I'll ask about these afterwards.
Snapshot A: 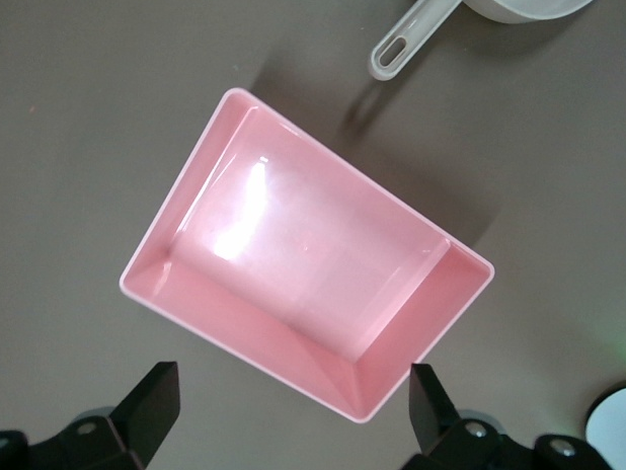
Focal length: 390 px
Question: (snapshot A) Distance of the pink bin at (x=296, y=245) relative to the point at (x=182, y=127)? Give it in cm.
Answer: 19.4

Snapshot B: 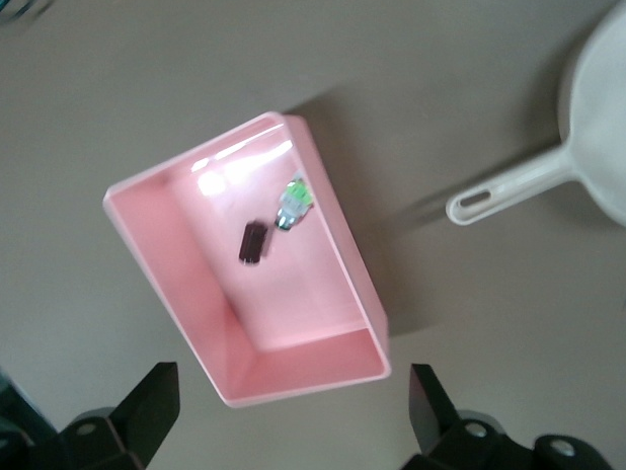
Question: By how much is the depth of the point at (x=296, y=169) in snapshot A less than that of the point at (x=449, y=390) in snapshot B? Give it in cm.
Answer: 8.9

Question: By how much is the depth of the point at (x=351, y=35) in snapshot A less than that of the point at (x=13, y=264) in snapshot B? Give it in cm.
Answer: 24.4

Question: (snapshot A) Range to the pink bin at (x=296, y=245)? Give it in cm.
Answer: 49.9

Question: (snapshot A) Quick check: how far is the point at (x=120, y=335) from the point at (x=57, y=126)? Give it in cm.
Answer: 27.9

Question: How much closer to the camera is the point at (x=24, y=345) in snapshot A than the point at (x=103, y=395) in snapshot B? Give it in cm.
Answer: 20.4

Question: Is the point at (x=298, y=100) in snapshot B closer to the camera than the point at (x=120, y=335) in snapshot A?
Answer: yes

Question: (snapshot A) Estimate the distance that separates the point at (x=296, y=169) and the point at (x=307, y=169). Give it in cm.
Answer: 1.3

